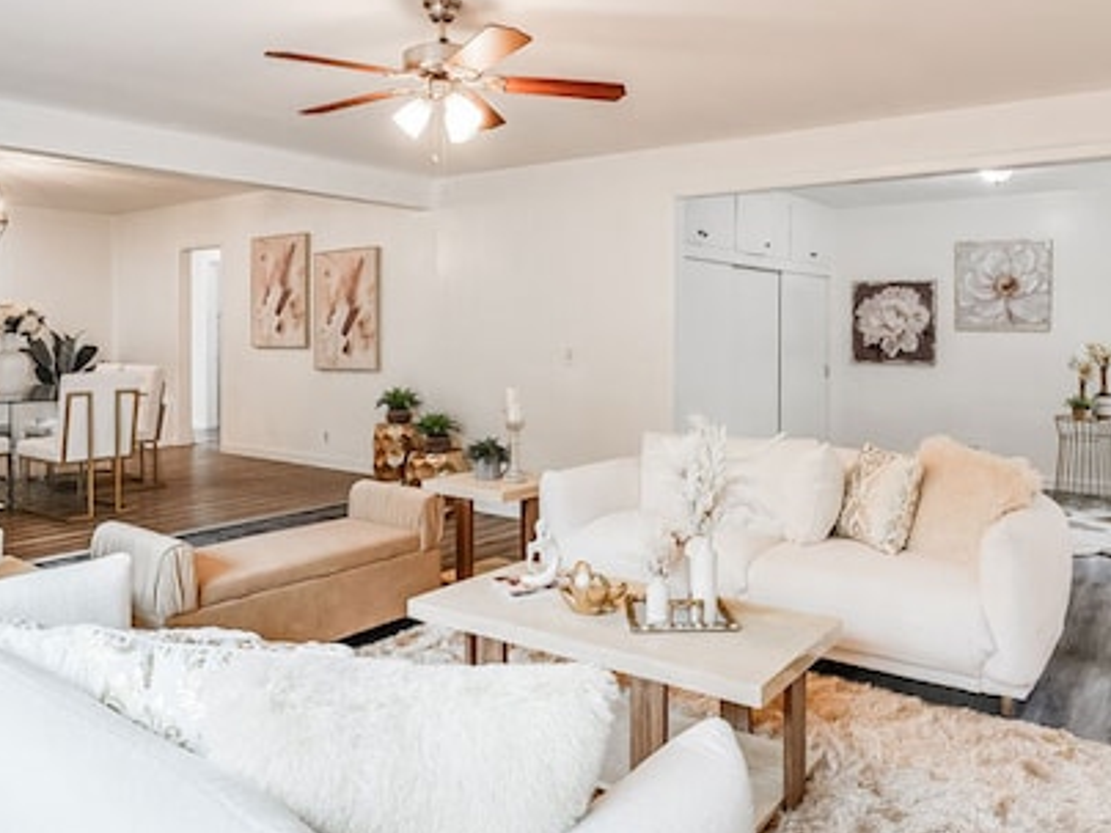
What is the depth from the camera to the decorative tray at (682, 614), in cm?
247.4
